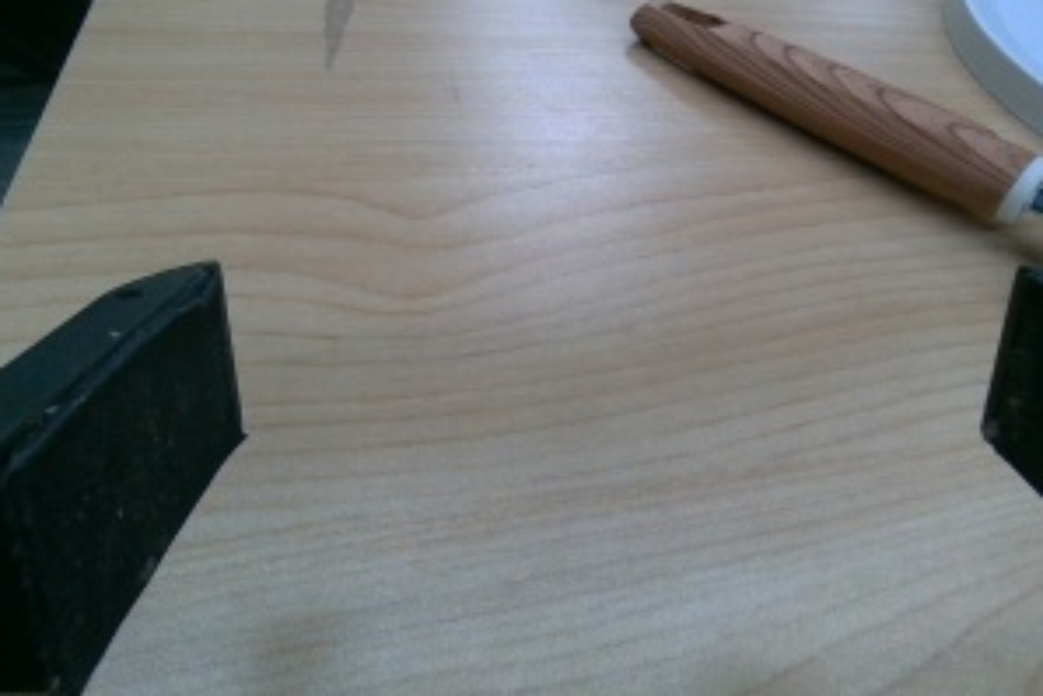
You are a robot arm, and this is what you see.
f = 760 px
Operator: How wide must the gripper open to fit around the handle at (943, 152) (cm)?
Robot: 1.9 cm
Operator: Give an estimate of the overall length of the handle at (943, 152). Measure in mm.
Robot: 118 mm
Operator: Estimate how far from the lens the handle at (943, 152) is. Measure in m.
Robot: 0.184 m
